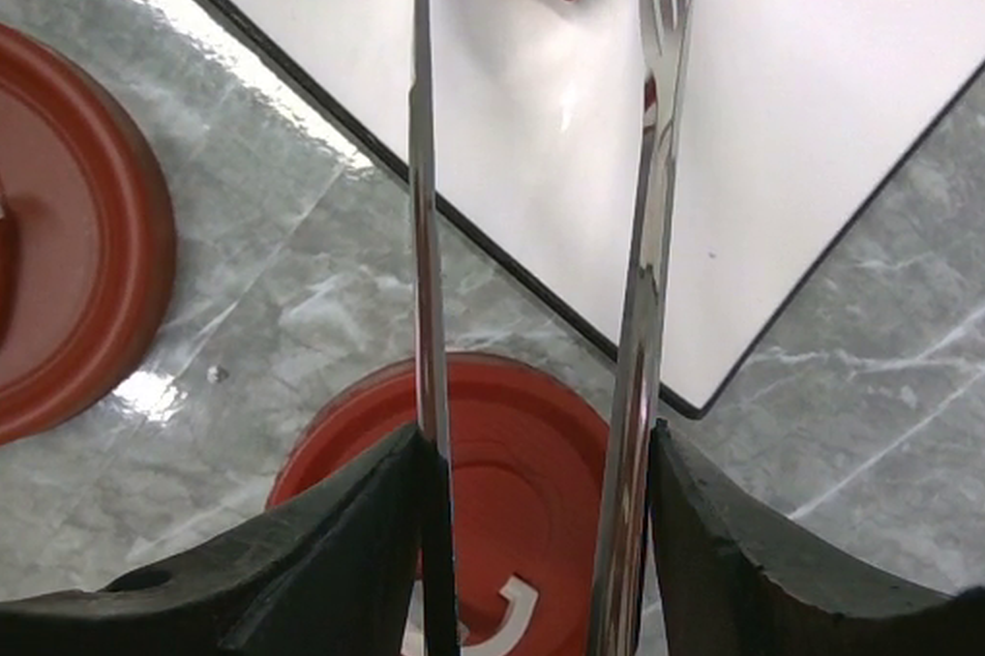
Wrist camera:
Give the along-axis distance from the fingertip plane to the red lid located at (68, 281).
57 mm.
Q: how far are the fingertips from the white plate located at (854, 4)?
178 mm.
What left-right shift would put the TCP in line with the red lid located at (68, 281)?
Left 124 mm.
